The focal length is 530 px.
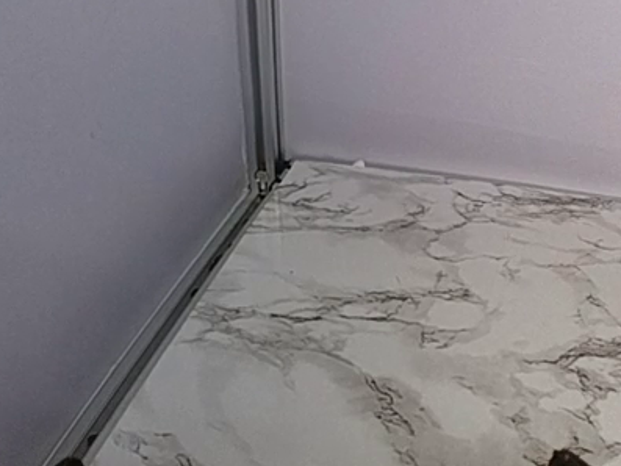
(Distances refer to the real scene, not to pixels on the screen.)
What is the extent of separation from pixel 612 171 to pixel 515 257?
0.187 m

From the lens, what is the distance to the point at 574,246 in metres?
0.364

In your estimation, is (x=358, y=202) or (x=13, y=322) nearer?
(x=13, y=322)

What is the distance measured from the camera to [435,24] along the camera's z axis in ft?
1.412

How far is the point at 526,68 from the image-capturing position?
16.77 inches

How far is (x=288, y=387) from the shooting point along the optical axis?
269mm

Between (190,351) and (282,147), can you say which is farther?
(282,147)

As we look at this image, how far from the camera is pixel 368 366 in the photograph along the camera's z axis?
0.279 metres

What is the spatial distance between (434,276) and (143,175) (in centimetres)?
20.6

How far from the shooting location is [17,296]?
24.2 centimetres

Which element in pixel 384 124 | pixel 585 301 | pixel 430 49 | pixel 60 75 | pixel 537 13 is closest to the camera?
pixel 60 75

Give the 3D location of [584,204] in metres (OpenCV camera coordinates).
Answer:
(0.238, -0.024, 0.417)

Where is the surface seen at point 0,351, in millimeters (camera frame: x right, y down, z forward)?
(-156, 61, 231)

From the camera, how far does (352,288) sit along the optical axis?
1.097 feet

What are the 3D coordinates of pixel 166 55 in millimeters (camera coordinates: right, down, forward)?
(-102, -125, 349)

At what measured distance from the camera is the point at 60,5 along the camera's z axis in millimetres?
238

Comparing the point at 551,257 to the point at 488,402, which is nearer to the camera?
the point at 488,402

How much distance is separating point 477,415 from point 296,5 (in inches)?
14.96

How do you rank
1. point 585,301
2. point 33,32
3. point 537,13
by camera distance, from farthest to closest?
point 537,13 → point 585,301 → point 33,32

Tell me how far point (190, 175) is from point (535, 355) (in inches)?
11.24

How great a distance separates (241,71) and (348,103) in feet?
0.348

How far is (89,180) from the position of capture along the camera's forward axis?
11.46 inches

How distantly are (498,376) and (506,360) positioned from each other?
0.045ft
